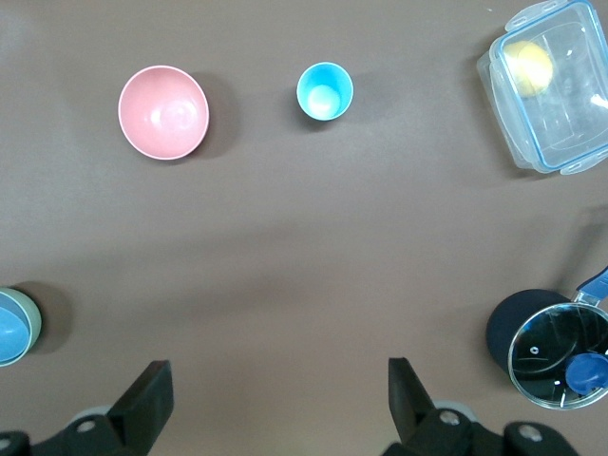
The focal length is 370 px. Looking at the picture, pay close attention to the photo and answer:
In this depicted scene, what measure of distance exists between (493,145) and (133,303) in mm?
660

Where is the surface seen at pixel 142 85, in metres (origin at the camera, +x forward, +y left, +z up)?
(0.558, 0.250, 0.220)

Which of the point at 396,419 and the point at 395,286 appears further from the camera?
the point at 395,286

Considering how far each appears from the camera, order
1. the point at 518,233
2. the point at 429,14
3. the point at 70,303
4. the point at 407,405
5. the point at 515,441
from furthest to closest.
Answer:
the point at 70,303, the point at 518,233, the point at 429,14, the point at 407,405, the point at 515,441

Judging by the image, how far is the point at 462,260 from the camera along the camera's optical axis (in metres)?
0.61

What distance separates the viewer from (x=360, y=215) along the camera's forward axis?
60.7 cm

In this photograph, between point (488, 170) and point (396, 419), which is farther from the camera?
point (488, 170)

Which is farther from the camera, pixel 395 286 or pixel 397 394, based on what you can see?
pixel 395 286

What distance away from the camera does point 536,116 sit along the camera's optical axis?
21.69 inches

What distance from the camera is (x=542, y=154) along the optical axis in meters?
0.55

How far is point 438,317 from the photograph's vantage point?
2.065 ft

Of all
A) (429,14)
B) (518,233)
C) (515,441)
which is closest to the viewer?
(515,441)

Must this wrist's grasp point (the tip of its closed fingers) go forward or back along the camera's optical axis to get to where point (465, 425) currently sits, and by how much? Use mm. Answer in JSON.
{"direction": "back", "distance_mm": 63}

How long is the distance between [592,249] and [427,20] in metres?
0.46

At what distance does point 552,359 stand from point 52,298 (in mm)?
841

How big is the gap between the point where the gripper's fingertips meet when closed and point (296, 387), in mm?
539

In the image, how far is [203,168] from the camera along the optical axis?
0.60 metres

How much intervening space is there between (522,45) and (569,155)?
178 millimetres

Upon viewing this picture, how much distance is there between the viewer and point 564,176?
1.928 feet

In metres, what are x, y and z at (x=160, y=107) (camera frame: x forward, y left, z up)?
(0.580, 0.232, 0.193)

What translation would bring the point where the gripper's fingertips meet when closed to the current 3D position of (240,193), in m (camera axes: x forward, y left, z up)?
(0.443, 0.097, 0.119)

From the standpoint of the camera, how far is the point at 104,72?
583 mm

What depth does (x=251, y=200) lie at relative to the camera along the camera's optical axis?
608mm

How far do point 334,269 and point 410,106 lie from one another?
28.9 cm

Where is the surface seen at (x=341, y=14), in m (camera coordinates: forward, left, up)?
(0.560, -0.054, 0.330)

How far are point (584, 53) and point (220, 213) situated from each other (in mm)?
600

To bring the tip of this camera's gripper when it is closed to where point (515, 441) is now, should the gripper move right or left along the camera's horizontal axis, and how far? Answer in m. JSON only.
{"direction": "right", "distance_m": 0.064}
